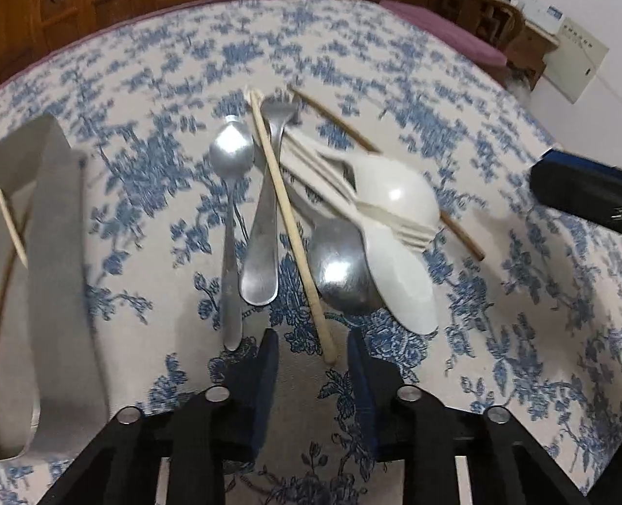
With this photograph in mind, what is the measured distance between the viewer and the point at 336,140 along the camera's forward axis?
0.21m

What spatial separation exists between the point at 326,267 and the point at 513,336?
0.12 meters

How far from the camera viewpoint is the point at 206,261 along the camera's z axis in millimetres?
150

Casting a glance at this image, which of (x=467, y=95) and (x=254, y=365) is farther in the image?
(x=467, y=95)

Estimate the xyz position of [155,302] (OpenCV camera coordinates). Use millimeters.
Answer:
(-79, 25, 136)

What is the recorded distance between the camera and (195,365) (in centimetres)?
12.4

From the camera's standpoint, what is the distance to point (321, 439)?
0.374 ft

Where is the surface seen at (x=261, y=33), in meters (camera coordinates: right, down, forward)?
(-0.064, -0.286, 0.311)

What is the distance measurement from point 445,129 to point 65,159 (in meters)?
0.31

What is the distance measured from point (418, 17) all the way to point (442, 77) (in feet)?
2.69

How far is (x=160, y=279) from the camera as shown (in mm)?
142

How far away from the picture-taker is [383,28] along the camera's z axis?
1.255ft

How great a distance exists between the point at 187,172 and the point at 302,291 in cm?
10.9

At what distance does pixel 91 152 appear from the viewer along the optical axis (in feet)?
0.60

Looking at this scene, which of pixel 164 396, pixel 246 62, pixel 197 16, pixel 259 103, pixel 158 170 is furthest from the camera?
pixel 197 16

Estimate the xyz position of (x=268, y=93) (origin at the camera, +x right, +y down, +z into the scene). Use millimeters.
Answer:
(-37, -138, 232)

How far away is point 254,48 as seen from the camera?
284mm

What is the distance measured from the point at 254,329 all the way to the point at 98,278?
0.10 meters

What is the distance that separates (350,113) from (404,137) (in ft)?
0.16

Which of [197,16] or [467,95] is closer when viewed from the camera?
[467,95]

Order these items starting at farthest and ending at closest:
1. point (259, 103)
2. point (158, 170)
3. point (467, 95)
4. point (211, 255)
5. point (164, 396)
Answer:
point (467, 95)
point (259, 103)
point (158, 170)
point (211, 255)
point (164, 396)

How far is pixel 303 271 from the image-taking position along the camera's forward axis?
0.15m

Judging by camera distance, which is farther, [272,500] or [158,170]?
[158,170]
